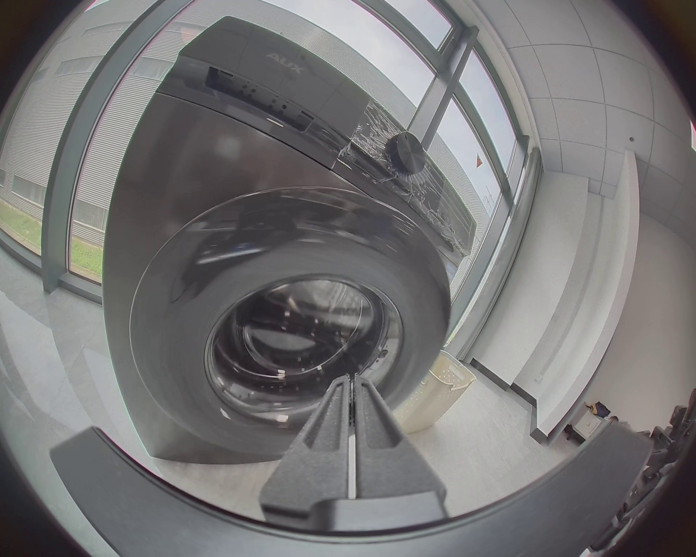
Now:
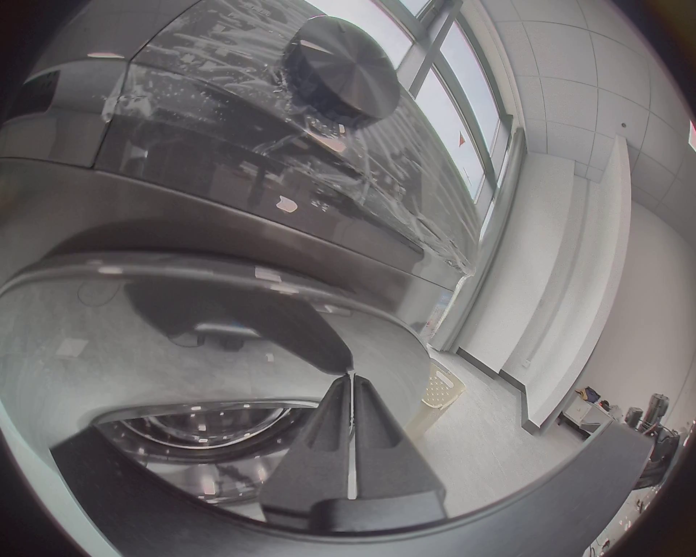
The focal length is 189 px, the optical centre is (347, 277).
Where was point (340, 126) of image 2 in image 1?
[404, 175]
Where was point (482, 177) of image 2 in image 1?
[499, 195]
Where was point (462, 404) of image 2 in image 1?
[472, 407]
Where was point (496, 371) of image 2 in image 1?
[508, 383]
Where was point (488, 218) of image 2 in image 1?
[504, 234]
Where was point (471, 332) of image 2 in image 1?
[485, 344]
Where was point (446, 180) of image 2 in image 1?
[446, 195]
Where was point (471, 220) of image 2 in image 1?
[465, 219]
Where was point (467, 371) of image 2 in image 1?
[479, 381]
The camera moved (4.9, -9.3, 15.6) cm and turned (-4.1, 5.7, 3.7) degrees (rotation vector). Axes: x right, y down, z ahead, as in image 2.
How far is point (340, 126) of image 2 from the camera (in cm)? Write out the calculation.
Match in image 1: (404, 175)
Lens distortion: too large to triangulate
Estimated depth: about 7.1 cm
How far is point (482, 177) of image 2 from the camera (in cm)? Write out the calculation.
Match in image 1: (499, 195)
Lens distortion: too large to triangulate
Estimated depth: about 155.9 cm
